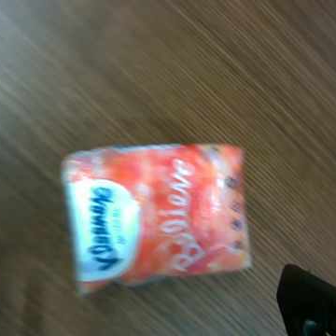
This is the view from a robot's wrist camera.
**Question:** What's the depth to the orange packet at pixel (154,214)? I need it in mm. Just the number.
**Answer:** 114

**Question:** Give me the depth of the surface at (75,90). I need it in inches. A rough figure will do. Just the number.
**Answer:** 5

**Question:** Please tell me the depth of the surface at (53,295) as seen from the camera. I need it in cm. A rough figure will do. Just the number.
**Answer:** 13

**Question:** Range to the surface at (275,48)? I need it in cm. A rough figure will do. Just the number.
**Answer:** 18

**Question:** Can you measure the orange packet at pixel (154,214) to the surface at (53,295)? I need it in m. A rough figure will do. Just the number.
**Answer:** 0.06

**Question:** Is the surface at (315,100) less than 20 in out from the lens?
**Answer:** yes

